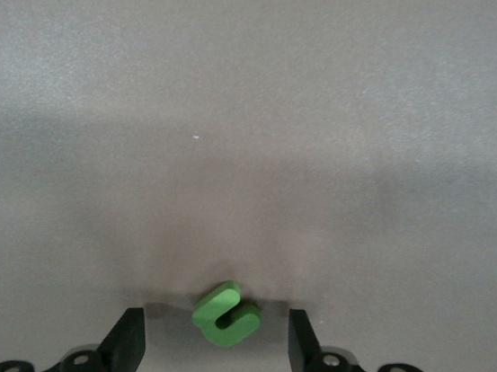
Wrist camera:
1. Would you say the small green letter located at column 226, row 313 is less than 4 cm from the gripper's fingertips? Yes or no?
Yes
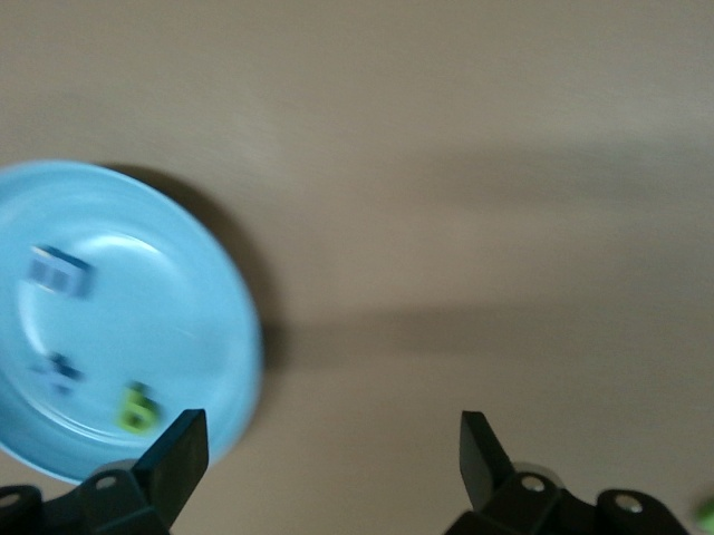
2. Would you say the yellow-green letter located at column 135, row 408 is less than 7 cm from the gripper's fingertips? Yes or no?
No
